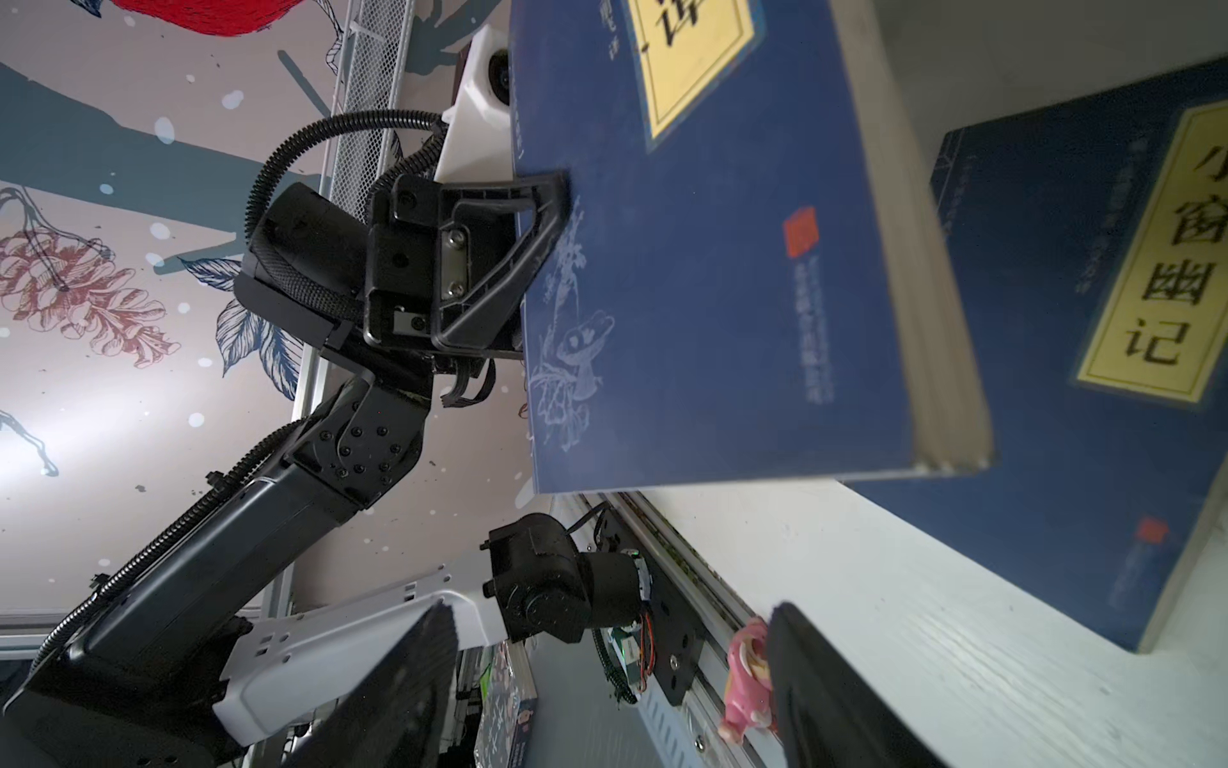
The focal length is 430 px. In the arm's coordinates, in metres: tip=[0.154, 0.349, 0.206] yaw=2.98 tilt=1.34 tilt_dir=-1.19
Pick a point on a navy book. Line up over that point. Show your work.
Navy book: pixel (748, 331)
Going straight down, the gripper lands at: (1064, 627)
Offset right in the image ~ 0.050 m (measured in the arm's xy plane; from this camera angle, the point appears left of the landing spot)
Offset up in the image ~ 0.043 m
Image right, in the arm's axes = (cos(yaw), sin(yaw)) = (cos(2.98), sin(2.98)) = (-0.987, 0.161)
Image up, in the arm's axes = (-sin(yaw), cos(yaw)) = (-0.161, -0.987)
Move = offset right * image right + offset up * image up = 0.050 * (-0.987, 0.161) + 0.043 * (-0.161, -0.987) = (-0.056, -0.034) m
Target = tip + move = (0.154, 0.349) + (-0.056, -0.034) = (0.098, 0.315) m
Length of the move = sqrt((-0.056)**2 + (-0.034)**2) = 0.066 m
Lined up already (within 0.02 m)? 0.066 >= 0.02, so no
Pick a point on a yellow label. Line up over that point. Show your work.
Yellow label: pixel (692, 36)
Going straight down, the gripper lands at: (1064, 627)
Offset right in the image ~ 0.062 m (measured in the arm's xy plane; from this camera angle, the point appears left of the landing spot)
Offset up in the image ~ 0.105 m
Image right, in the arm's axes = (cos(yaw), sin(yaw)) = (cos(2.98), sin(2.98)) = (-0.987, 0.161)
Image up, in the arm's axes = (-sin(yaw), cos(yaw)) = (-0.161, -0.987)
Move = offset right * image right + offset up * image up = 0.062 * (-0.987, 0.161) + 0.105 * (-0.161, -0.987) = (-0.078, -0.094) m
Target = tip + move = (0.154, 0.349) + (-0.078, -0.094) = (0.076, 0.255) m
Length of the move = sqrt((-0.078)**2 + (-0.094)**2) = 0.122 m
Lined up already (within 0.02 m)? 0.122 >= 0.02, so no
